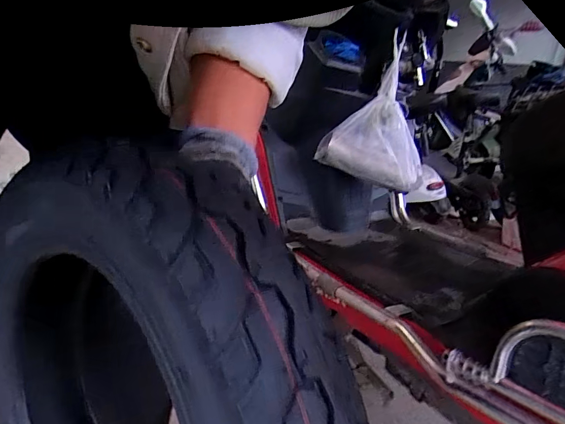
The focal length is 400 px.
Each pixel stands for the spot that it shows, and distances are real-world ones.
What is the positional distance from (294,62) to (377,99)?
18.88 inches

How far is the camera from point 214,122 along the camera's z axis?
12.52 inches

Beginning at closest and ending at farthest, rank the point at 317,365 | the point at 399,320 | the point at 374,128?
the point at 317,365, the point at 399,320, the point at 374,128

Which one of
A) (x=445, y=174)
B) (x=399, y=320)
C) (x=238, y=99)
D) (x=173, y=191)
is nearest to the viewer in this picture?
(x=173, y=191)

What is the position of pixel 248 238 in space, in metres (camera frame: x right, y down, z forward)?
(-0.016, 0.012, 0.186)

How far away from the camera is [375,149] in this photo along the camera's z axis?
32.61 inches

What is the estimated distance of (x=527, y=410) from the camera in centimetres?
38.9

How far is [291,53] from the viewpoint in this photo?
363mm

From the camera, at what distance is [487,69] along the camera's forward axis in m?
1.836

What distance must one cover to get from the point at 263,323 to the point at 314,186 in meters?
0.771

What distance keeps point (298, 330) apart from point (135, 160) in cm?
12.6

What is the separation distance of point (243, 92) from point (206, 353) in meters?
0.227

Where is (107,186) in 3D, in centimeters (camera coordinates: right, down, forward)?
(-8.9, -1.3, 20.5)

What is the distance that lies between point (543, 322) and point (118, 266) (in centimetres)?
36.7

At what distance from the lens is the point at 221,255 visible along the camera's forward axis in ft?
0.585

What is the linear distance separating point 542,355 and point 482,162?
65.82 inches

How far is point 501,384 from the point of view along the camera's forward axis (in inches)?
15.98

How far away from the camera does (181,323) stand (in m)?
0.174

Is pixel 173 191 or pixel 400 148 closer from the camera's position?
pixel 173 191

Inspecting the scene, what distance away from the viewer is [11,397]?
350 mm

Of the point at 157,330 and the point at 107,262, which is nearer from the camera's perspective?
the point at 157,330

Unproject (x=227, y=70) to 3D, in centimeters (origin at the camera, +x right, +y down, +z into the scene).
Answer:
(-4.5, -11.6, 32.8)
